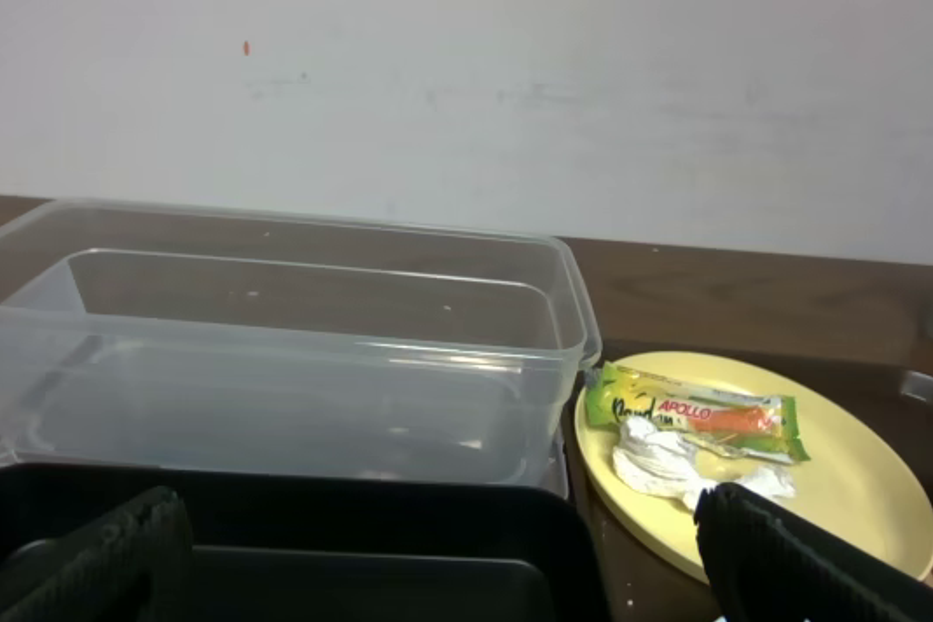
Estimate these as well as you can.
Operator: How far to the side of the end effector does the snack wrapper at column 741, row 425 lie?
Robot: Best guess: 0.185 m right.
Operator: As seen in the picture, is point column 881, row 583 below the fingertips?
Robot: Yes.
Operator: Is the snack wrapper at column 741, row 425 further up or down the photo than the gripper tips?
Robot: The snack wrapper at column 741, row 425 is further up in the photo.
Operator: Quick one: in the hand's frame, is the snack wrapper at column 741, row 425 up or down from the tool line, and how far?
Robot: You'd move 0.141 m down.
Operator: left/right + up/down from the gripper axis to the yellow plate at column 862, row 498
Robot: It's 0.235 m right and 0.158 m down in the gripper's frame.
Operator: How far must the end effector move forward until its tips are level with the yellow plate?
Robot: Looks like 0.166 m.
